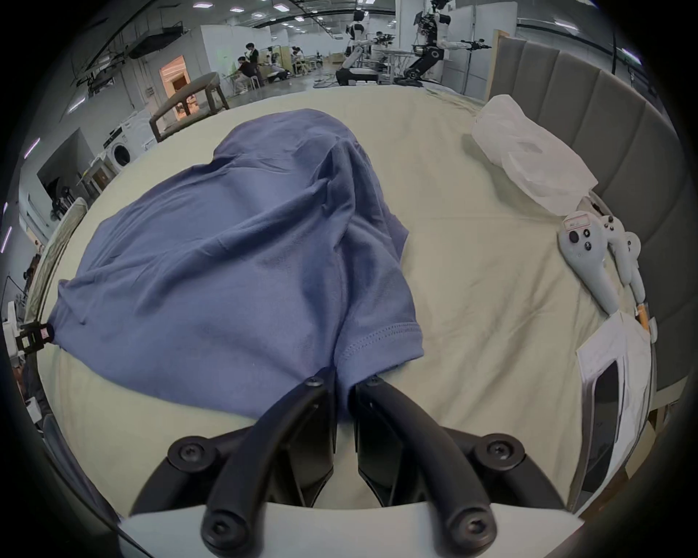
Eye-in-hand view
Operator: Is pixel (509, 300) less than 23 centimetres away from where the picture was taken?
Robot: Yes
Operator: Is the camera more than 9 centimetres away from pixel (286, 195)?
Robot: Yes
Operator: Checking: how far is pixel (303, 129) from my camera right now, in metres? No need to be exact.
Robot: 0.23 metres
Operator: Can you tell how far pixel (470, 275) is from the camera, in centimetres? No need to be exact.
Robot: 14 centimetres
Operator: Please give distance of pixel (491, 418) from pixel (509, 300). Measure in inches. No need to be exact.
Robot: 4 inches
